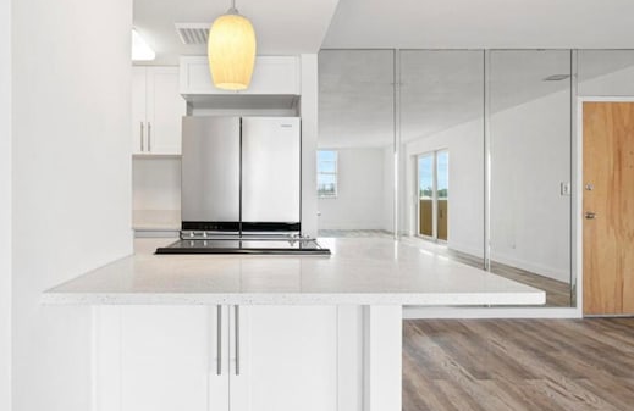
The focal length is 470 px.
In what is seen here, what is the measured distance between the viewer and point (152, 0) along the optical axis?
100 inches

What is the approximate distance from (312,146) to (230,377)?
7.63 feet

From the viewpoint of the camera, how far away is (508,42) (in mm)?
4096

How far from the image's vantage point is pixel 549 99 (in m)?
4.54

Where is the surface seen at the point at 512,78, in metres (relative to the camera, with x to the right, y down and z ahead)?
(1.81, -1.18, 4.41)

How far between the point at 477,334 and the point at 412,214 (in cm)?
127

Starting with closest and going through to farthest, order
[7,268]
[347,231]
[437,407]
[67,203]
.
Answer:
[7,268]
[67,203]
[437,407]
[347,231]

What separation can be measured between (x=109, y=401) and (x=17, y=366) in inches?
22.6

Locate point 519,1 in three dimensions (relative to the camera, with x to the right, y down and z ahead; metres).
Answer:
(1.37, -1.38, 3.20)

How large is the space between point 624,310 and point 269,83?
3826 millimetres

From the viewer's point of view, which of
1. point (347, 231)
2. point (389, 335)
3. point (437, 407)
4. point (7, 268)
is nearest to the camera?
point (7, 268)

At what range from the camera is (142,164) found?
4.08 meters

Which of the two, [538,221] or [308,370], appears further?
[538,221]

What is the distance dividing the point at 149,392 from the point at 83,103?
3.10 feet

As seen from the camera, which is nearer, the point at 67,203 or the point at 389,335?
the point at 67,203

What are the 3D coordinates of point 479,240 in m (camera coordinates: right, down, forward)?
(1.54, 0.33, 4.57)

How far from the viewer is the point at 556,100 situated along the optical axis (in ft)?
14.8

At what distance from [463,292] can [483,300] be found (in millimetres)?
47

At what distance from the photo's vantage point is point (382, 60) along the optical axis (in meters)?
4.31

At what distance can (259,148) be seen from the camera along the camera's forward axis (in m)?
3.42

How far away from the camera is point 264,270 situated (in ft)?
4.83

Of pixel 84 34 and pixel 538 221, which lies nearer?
pixel 84 34

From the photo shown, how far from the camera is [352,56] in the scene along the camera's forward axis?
4270 millimetres
